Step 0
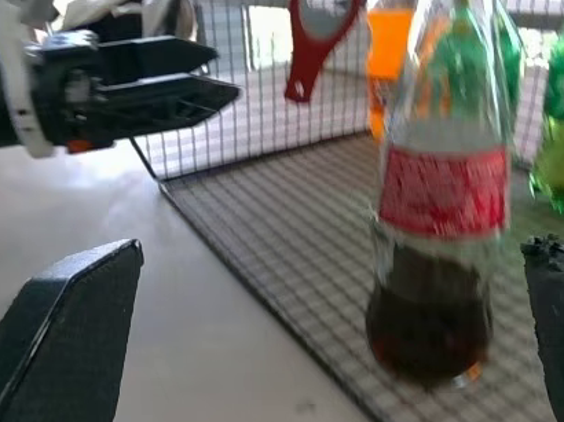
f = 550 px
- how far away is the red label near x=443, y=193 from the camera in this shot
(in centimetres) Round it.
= 20
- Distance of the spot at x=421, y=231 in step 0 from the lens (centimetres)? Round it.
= 21
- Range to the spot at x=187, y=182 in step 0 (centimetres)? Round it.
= 46
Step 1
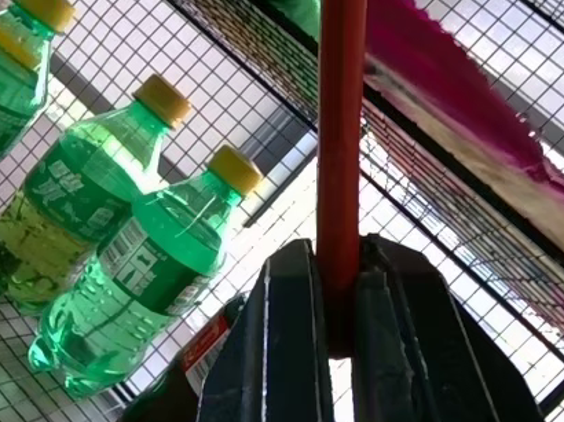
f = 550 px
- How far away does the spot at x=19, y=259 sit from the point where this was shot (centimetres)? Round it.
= 31
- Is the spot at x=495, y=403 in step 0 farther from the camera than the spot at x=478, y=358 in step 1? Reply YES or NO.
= YES
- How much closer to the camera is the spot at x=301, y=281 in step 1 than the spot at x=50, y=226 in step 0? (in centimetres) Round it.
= 32
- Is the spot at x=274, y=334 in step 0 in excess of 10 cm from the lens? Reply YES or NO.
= YES
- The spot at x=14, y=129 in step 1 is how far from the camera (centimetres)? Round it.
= 29
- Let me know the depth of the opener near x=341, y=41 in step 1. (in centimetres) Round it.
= 8
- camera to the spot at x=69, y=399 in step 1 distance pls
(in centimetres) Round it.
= 30
